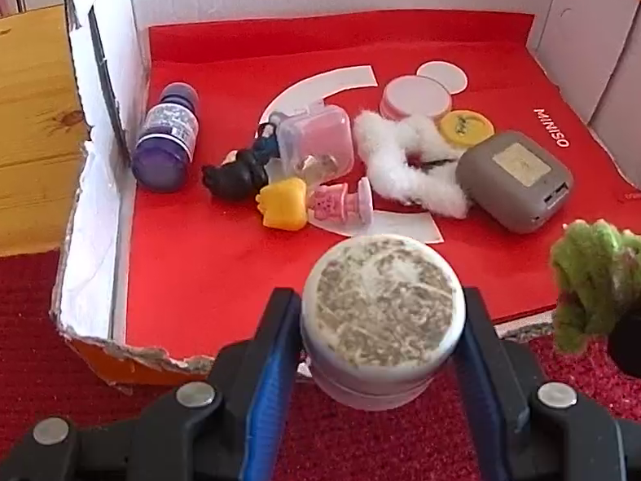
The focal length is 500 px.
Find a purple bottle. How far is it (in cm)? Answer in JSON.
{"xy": [168, 137], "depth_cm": 20.7}
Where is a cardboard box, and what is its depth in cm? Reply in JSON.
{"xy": [616, 23], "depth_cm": 26.0}
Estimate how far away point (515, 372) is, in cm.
8.6
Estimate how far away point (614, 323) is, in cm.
10.7
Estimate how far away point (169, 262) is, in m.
0.189
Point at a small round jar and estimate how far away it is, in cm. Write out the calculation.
Position in the image: (380, 299)
Edges: (301, 322), (463, 322)
Size in the image = 463 - 301 = 162 px
Physical size ≈ 3.3 cm
Distance = focal length × physical size / size in the image = 500 × 3.3 / 162 = 10.2 cm
